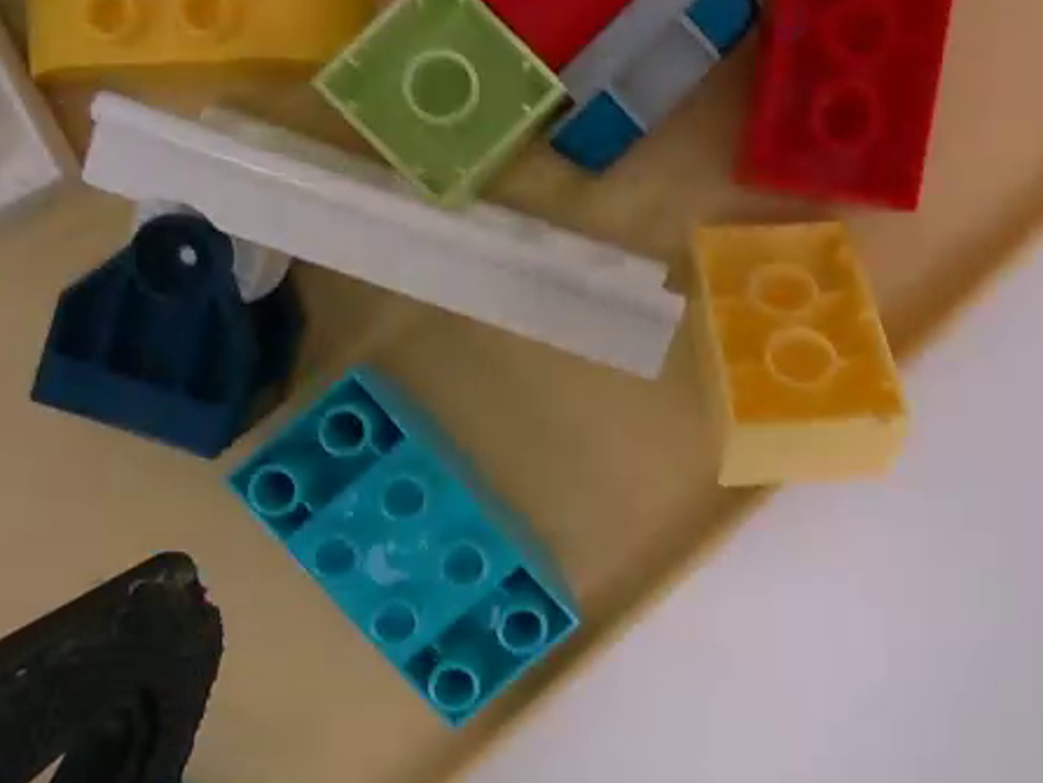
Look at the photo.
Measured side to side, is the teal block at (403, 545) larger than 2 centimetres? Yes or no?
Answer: Yes
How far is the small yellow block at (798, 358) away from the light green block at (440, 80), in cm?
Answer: Straight line: 8.1 centimetres.
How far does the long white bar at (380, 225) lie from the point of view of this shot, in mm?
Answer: 143 millimetres, roughly.
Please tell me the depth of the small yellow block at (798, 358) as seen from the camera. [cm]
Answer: Estimated at 16.4 centimetres.
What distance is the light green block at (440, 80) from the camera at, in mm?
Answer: It's 164 millimetres away.
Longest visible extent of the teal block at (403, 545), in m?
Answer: around 0.064 metres
